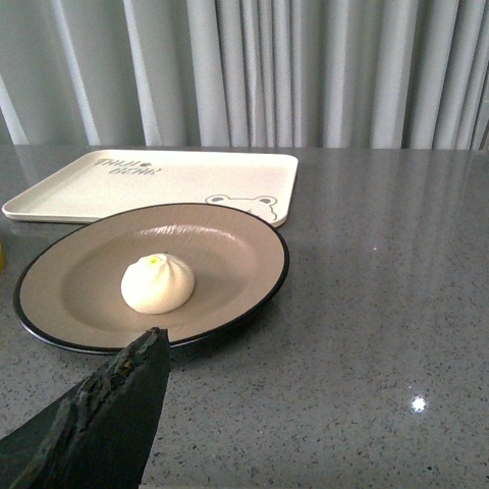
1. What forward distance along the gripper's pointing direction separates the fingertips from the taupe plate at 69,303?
Looks like 18.1 cm.
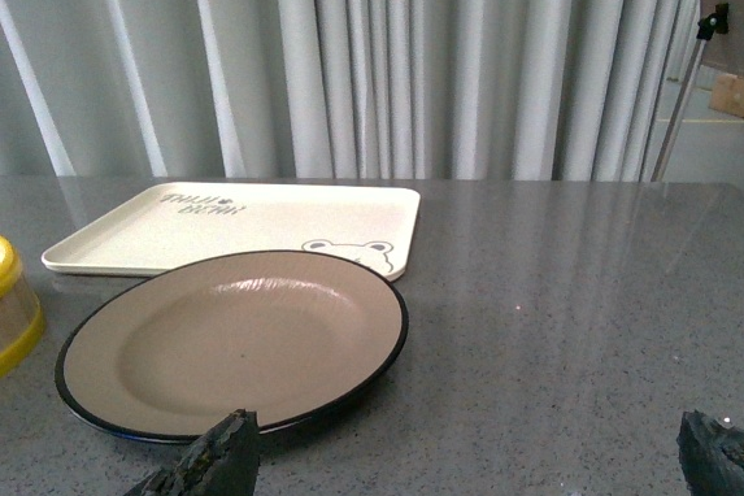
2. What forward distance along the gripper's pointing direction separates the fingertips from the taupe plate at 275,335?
Looks like 25.0 cm.
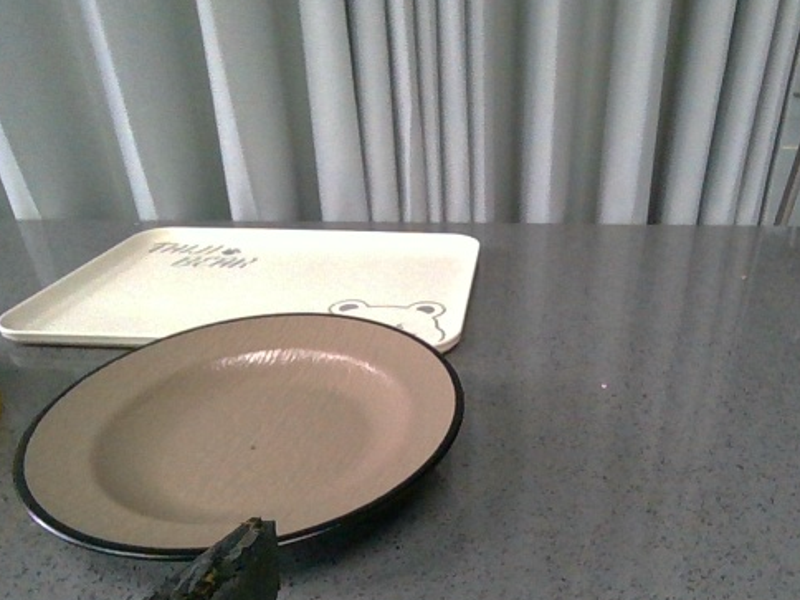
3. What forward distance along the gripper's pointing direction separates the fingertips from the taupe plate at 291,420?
Looks like 25.4 cm.
